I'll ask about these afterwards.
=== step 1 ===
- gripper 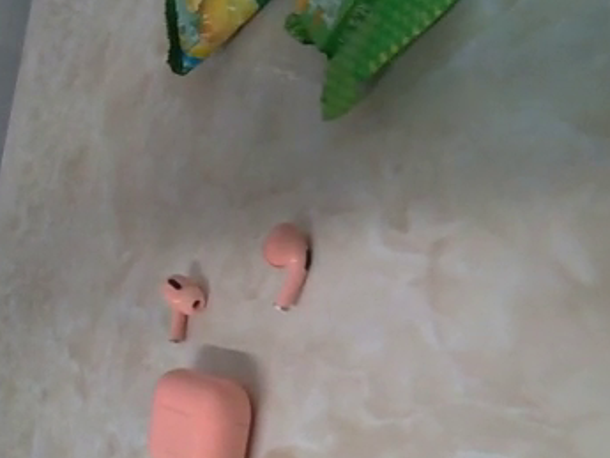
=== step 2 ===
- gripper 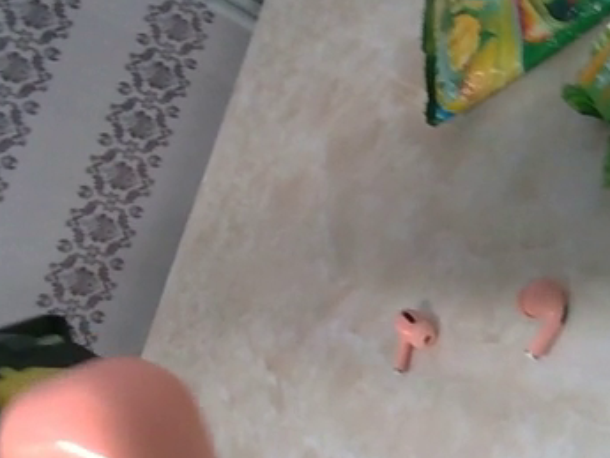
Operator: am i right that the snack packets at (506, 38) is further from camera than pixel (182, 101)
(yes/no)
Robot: no
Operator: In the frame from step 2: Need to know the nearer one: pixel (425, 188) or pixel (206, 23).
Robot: pixel (425, 188)
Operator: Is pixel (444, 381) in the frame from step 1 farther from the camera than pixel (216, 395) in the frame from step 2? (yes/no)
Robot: no
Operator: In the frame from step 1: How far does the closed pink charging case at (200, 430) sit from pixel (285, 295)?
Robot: approx. 6.1 centimeters
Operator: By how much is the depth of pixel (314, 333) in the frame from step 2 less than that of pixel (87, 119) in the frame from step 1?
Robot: 7.7 centimeters
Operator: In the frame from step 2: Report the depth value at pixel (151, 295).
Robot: approx. 77.6 centimeters
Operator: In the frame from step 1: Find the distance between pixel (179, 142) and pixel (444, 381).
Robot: approx. 22.8 centimeters
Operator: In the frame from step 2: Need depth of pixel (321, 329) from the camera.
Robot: approx. 42.9 centimeters
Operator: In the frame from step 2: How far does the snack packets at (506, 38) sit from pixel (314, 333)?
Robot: approx. 20.6 centimeters
